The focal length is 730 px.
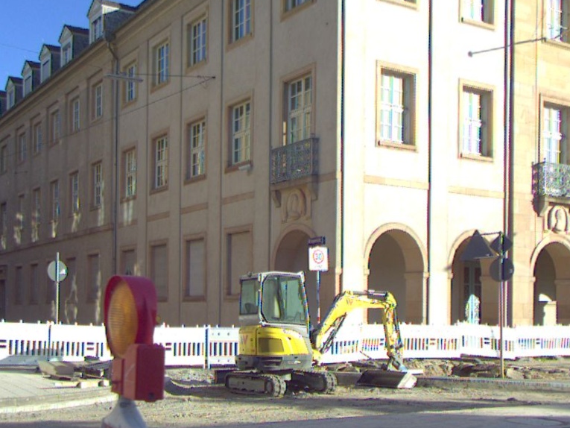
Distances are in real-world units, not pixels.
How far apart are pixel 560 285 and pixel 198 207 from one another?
1281cm

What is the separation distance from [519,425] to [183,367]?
10.8 m

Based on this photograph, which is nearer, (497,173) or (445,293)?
(497,173)

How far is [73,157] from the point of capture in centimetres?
3618

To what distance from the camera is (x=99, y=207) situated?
1294 inches

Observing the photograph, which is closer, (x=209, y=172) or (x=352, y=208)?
(x=352, y=208)

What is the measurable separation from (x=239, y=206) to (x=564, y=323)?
450 inches

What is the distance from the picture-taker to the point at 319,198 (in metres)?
21.3

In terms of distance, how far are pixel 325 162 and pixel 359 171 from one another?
39.7 inches

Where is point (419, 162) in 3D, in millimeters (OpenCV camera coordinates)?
(3847, -1411, 22887)

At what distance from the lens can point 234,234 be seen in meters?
24.7

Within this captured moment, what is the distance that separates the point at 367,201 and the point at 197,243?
764cm

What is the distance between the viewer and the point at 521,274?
82.2 feet

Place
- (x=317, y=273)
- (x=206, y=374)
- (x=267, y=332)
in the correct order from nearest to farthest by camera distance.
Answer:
(x=267, y=332) < (x=206, y=374) < (x=317, y=273)

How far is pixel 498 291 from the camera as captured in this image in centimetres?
2465

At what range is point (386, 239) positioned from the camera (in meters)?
25.9

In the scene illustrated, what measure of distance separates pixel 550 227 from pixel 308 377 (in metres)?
14.1

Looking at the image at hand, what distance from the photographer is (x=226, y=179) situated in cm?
2509

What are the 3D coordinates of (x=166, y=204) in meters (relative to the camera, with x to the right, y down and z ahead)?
(-4.58, -0.35, 28.15)

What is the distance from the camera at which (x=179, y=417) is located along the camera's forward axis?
33.6ft

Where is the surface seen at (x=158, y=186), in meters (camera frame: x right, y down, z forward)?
(-5.03, -1.08, 28.86)

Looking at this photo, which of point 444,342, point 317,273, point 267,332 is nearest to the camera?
point 267,332

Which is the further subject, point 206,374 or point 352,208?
point 352,208
